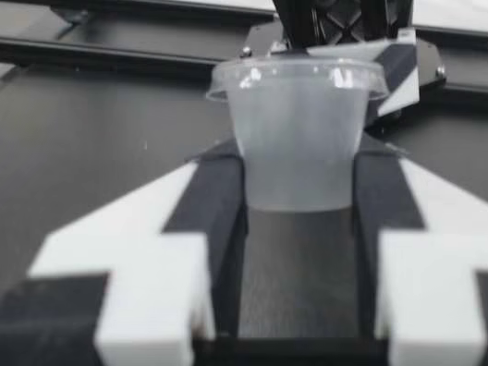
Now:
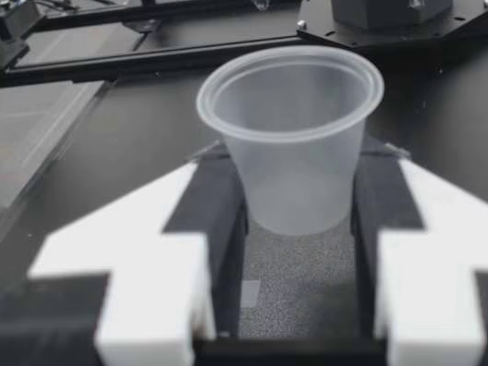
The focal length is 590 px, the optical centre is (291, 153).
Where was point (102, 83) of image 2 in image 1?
[12, 67]
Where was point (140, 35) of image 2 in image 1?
[68, 25]
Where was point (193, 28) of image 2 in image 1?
[128, 30]
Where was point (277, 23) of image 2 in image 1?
[220, 45]
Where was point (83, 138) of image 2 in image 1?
out of view
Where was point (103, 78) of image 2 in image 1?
[15, 61]
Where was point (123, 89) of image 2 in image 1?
[34, 78]
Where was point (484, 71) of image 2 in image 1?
[428, 141]
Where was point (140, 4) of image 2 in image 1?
out of view
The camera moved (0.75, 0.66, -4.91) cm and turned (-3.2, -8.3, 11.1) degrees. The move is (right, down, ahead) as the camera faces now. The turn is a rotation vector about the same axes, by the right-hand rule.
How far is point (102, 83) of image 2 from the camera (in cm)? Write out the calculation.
In image 1: (12, 67)
Lens distortion: small
Without the rotation = (12, 67) rotated by (3.2, 8.3, -11.1) degrees = (95, 84)
Shift in x = 95 − 102 = -7 px, too small to triangulate
Depth by eye ≈ 69.5 cm
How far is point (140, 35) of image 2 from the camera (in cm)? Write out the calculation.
In image 1: (68, 25)
Lens distortion: small
Without the rotation = (68, 25) rotated by (3.2, 8.3, -11.1) degrees = (136, 33)
Shift in x = 136 − 140 = -4 px, too small to triangulate
Depth by eye ≈ 79.3 cm
